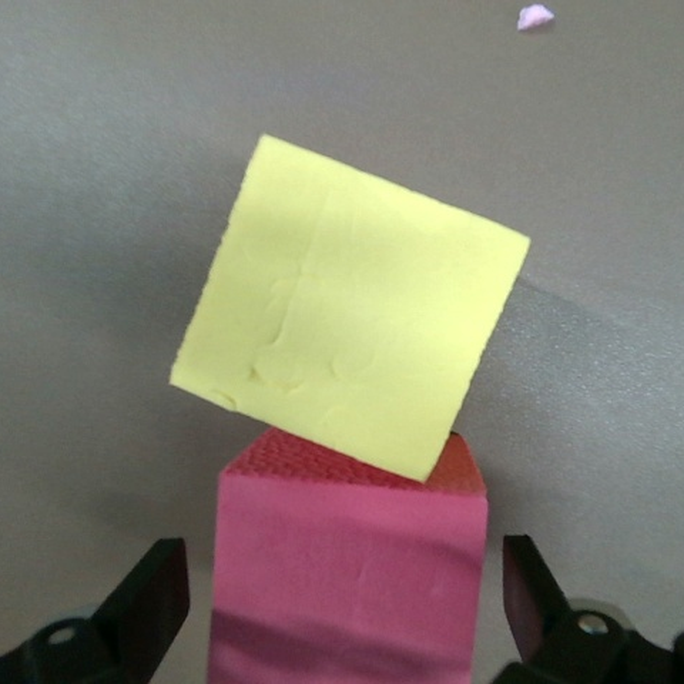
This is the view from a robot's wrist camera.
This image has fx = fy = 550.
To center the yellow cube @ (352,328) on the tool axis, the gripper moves 4 millimetres right and 68 millimetres up.
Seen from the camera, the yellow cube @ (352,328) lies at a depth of 118 millimetres.
